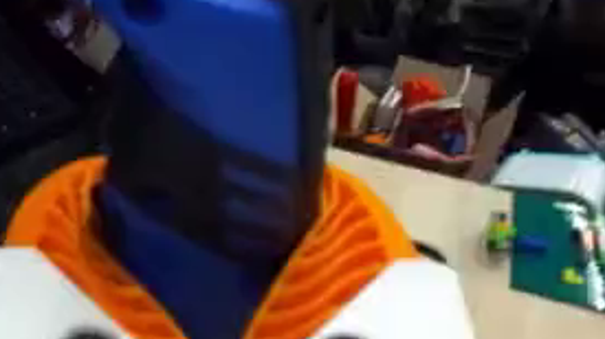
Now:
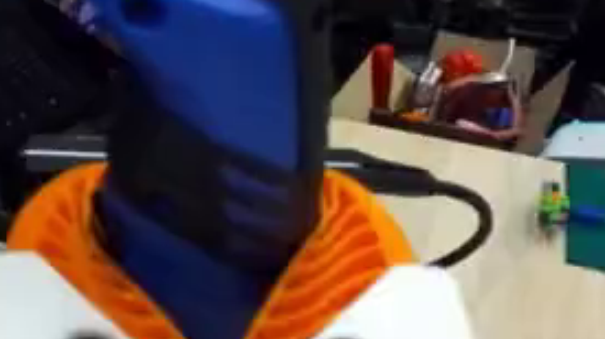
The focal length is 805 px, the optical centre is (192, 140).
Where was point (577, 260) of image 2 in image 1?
[520, 287]
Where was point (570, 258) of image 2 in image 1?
[514, 284]
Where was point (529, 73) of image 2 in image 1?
[483, 100]
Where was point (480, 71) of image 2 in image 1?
[437, 97]
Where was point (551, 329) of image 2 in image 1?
out of view
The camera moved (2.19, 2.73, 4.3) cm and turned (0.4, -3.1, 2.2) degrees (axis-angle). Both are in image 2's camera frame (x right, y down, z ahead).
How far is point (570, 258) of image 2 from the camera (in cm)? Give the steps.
In image 1: (514, 284)
Lens distortion: small
Without the rotation = (514, 284) rotated by (-0.4, 3.1, -2.2) degrees = (572, 280)
Disparity in y = 280 − 258 = 22 px
Pixels from centre = 280 − 140 = 140 px
Depth = (focal length × move down − pixels from centre × move ahead) ÷ disparity = (805 × 2.73 − 140 × 4.3) ÷ 22 = (2197.65 − 602) ÷ 22 = 1595.65 ÷ 22 = 72.5 cm
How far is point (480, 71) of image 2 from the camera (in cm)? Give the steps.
In image 1: (437, 97)
Lens distortion: small
Without the rotation = (437, 97) rotated by (-0.4, 3.1, -2.2) degrees = (484, 92)
Disparity in y = 92 − 71 = 21 px
Pixels from centre = 92 − 140 = -48 px
Depth = (focal length × move down − pixels from centre × move ahead) ÷ disparity = (805 × 2.73 − (-48) × 4.3) ÷ 21 = (2197.65 − (-206.4)) ÷ 21 = 2404.05 ÷ 21 = 114.5 cm
